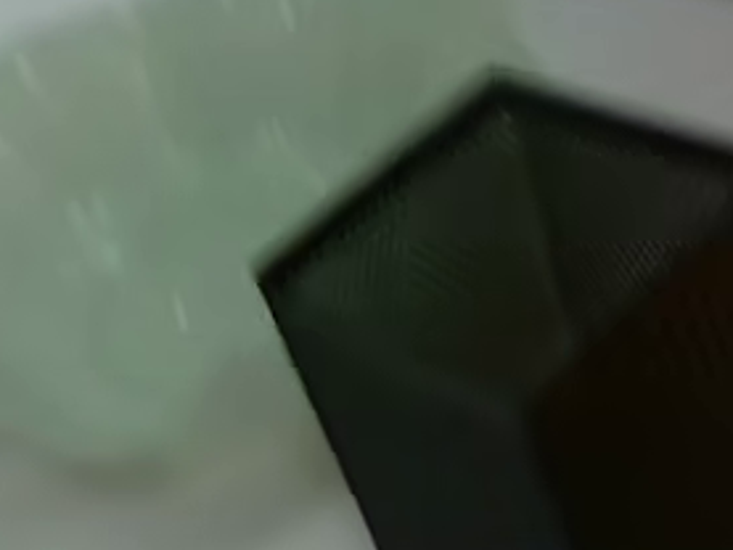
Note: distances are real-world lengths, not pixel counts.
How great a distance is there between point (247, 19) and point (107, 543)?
7.65 inches

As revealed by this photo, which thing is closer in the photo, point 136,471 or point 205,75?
point 136,471

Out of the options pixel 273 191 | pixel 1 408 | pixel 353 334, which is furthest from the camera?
pixel 273 191

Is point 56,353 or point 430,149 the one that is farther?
point 56,353

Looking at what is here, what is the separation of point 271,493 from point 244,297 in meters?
0.08

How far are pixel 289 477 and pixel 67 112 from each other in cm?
17.1

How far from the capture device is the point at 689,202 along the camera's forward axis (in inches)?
11.47

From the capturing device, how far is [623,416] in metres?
0.28

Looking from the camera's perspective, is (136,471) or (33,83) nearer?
(136,471)

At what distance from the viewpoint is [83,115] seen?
1.729 ft

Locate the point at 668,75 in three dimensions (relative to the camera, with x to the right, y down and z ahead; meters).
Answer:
(0.094, -0.063, 0.509)

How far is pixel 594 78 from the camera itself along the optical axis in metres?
0.52

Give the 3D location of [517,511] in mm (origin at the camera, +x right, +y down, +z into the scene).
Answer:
(27, 42, 289)

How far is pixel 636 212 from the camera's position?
294 millimetres

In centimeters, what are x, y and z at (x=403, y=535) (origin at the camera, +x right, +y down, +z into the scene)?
(0.8, 5.5, 34.0)

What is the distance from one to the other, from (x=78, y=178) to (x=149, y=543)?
0.15 m

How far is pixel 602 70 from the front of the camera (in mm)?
521

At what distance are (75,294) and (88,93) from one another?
7.4cm

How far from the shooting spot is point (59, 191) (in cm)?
51.9

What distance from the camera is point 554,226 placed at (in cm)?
29.9

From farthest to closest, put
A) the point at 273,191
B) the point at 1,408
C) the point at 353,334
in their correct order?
1. the point at 273,191
2. the point at 1,408
3. the point at 353,334

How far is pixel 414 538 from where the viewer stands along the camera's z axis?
33.7 cm

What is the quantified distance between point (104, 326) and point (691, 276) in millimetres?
246
